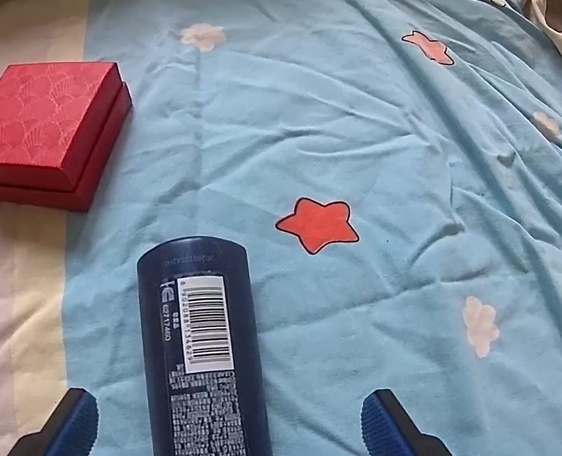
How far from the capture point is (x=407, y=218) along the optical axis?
0.597ft

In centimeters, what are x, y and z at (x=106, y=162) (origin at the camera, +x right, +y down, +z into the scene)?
(-8.3, -3.4, 18.0)

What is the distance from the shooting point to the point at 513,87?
0.754 ft

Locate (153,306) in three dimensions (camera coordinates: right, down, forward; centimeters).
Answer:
(-4.3, 2.6, 13.1)

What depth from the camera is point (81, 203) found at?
0.163m

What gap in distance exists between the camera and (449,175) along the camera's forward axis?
0.640 ft

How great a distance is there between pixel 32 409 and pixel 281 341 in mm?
107

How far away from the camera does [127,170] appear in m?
0.179

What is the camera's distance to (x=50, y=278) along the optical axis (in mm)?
153

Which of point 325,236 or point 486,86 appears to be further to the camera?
point 486,86

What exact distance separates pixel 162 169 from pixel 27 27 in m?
0.190

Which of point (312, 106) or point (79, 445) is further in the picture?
point (312, 106)

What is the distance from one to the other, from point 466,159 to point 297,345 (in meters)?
0.136

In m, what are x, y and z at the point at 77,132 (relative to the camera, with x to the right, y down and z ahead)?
(-0.084, -0.043, 0.152)

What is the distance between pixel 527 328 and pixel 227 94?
0.192 m

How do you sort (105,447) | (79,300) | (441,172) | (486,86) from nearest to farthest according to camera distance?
1. (105,447)
2. (79,300)
3. (441,172)
4. (486,86)

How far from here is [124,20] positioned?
233mm

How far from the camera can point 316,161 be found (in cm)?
19.2

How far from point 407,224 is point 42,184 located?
0.538ft

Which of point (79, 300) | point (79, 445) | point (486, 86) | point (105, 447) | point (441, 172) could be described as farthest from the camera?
point (486, 86)

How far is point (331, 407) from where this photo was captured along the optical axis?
14.2 centimetres

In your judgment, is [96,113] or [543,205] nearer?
[96,113]

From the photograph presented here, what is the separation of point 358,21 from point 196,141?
0.480ft
